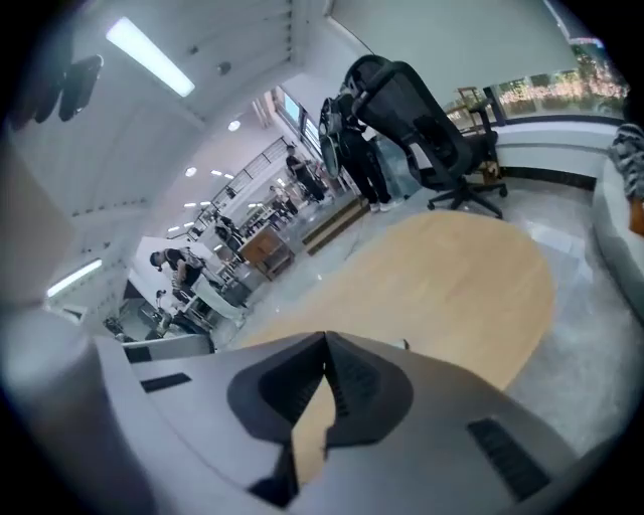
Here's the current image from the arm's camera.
Question: how far away is the spot at (259, 340) from the camera in this shot
Answer: About 485 mm.

Question: Checking: how far is the spot at (438, 221) from my camera right now?
Answer: About 364 mm.

Question: Depth estimate for the spot at (347, 298), please.
Answer: About 389 mm.

Question: Can you tell me whether the spot at (375, 300) or the spot at (185, 249) is closer to the camera?
Answer: The spot at (375, 300).

Question: I'm trying to figure out if the spot at (422, 162) or the spot at (424, 255) is closer to the camera. Which?
Answer: The spot at (424, 255).

Question: What distance separates the spot at (347, 298) from the spot at (424, 255)?
Answer: About 217 mm.

